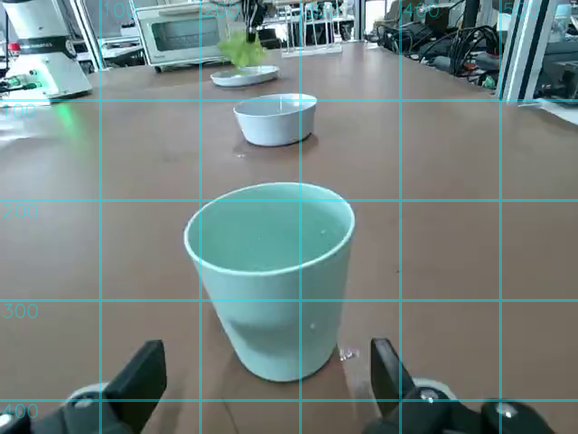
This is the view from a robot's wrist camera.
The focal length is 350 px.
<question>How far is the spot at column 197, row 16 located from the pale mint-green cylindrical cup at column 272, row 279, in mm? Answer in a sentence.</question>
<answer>The estimated distance from the pale mint-green cylindrical cup at column 272, row 279 to the spot at column 197, row 16 is 1307 millimeters.</answer>
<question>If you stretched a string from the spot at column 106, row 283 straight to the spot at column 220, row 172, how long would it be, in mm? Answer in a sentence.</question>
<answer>The vector from the spot at column 106, row 283 to the spot at column 220, row 172 has a length of 200 millimeters.</answer>
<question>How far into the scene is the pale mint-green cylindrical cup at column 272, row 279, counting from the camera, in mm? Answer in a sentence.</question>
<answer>The estimated depth of the pale mint-green cylindrical cup at column 272, row 279 from the camera is 130 millimeters.</answer>
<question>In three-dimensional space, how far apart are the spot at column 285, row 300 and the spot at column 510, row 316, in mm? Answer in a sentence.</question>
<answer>distance from the spot at column 285, row 300 to the spot at column 510, row 316 is roughly 147 millimeters</answer>
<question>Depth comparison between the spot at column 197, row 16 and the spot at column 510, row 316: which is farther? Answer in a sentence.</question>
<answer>Of the spot at column 197, row 16 and the spot at column 510, row 316, the more remote from the camera is the spot at column 197, row 16.</answer>
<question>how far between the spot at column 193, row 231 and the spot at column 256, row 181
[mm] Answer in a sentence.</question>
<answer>The segment joining the spot at column 193, row 231 and the spot at column 256, row 181 has a length of 233 millimeters.</answer>
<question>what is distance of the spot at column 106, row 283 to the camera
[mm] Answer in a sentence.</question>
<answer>The estimated depth of the spot at column 106, row 283 from the camera is 261 millimeters.</answer>
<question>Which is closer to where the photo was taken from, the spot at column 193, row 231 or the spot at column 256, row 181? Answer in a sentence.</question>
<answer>The spot at column 193, row 231 and the spot at column 256, row 181 differ in depth, and the closer of them is the spot at column 193, row 231.</answer>
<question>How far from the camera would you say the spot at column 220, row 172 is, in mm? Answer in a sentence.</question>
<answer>The spot at column 220, row 172 sits 423 millimeters from the camera.</answer>
